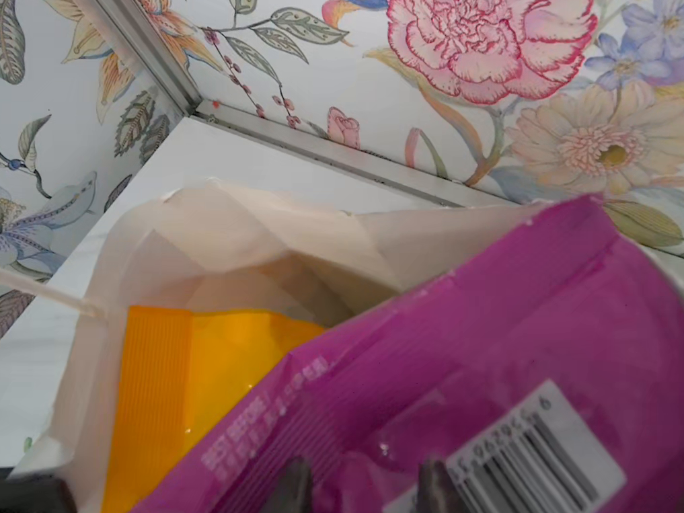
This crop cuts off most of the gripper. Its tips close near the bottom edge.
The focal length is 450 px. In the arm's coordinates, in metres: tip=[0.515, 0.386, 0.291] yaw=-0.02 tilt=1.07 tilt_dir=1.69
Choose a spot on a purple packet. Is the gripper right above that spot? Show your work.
Purple packet: at (590, 464)
Spot straight below the gripper: (364, 488)
Offset right in the picture ≈ 0.051 m
Offset up in the picture ≈ 0.005 m
Picture right, in the arm's axes = (cos(yaw), sin(yaw)) = (cos(-0.02), sin(-0.02)) = (1.000, -0.020)
Picture up, in the arm's axes = (-sin(yaw), cos(yaw)) = (0.020, 1.000)
Move = offset right × picture right + offset up × picture up = 0.051 × (1.000, -0.020) + 0.005 × (0.020, 1.000) = (0.051, 0.004) m
Target = tip + move = (0.515, 0.386) + (0.051, 0.004) = (0.566, 0.390) m
Distance to move = √(0.051² + 0.004²) = 0.051 m
Lined up (within 0.02 m)? 0.051 ≥ 0.02, so no
